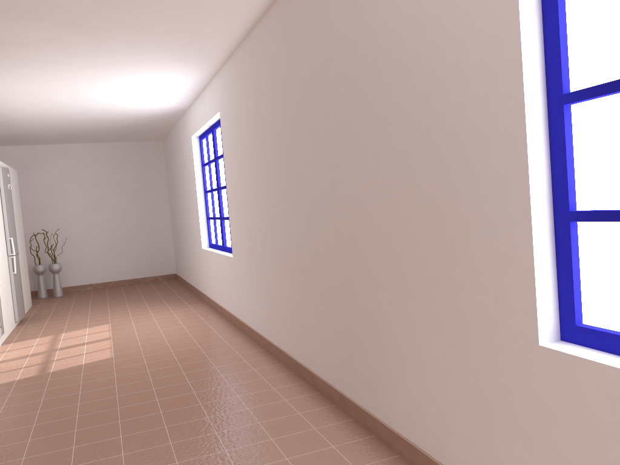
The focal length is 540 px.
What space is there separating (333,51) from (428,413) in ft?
5.82

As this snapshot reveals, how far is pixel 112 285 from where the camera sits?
30.6ft

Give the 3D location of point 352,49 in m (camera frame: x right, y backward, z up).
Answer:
(0.20, -2.53, 0.86)

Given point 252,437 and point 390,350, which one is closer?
point 390,350

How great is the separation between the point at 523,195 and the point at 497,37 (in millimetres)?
491

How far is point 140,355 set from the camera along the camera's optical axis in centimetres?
460

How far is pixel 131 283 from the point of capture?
945cm

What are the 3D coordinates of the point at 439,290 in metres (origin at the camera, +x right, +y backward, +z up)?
(0.50, -2.06, -0.22)

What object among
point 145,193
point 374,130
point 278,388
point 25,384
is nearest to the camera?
point 374,130

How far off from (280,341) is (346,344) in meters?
1.25

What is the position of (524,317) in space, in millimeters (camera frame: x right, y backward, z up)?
(660, -1650, -261)

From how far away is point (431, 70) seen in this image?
77.5 inches

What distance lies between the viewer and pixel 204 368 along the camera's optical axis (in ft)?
13.4

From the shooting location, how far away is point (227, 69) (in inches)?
188

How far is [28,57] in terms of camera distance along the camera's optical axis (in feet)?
13.8

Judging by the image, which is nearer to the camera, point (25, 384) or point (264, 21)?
point (264, 21)

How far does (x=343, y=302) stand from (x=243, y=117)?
2164 millimetres

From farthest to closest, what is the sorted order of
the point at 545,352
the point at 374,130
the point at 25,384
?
the point at 25,384 > the point at 374,130 > the point at 545,352

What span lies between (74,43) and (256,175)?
164 cm

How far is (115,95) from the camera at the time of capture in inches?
226

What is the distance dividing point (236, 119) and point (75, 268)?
5.80 meters

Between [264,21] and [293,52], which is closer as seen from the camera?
[293,52]

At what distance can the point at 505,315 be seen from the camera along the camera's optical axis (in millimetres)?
1727
